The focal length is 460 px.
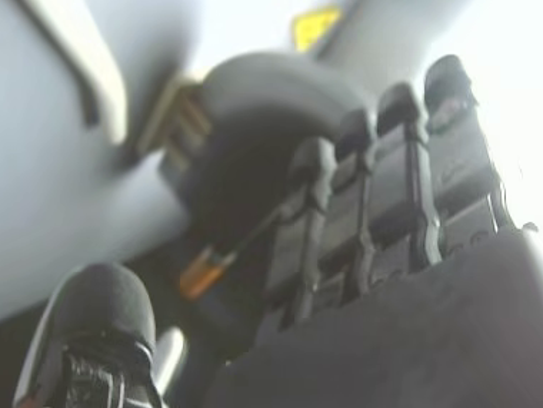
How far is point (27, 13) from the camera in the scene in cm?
25.2

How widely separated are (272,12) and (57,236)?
1.223 feet

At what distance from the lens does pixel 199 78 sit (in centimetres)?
40.6

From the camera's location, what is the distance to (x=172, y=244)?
2.920 ft

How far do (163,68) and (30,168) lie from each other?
141 mm

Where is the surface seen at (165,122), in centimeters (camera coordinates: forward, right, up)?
(40.9, -9.2, 7.0)

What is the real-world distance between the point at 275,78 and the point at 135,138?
17.2 cm

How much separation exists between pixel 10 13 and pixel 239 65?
0.488ft

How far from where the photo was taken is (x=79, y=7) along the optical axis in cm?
26.0

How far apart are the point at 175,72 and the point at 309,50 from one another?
6.72 inches

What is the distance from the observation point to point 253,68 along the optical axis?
34.3 centimetres

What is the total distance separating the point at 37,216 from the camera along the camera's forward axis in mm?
487

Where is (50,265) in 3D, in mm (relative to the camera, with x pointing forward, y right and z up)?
(652, -302, -85)

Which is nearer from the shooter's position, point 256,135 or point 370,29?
point 256,135

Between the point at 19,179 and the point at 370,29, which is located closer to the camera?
the point at 19,179

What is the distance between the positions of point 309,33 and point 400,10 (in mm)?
90

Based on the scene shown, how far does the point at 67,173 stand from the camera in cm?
44.2

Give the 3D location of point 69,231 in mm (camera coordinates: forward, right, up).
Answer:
(575, -244, -33)

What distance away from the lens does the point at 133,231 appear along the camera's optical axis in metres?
0.747

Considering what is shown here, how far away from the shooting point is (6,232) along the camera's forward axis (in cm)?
47.7
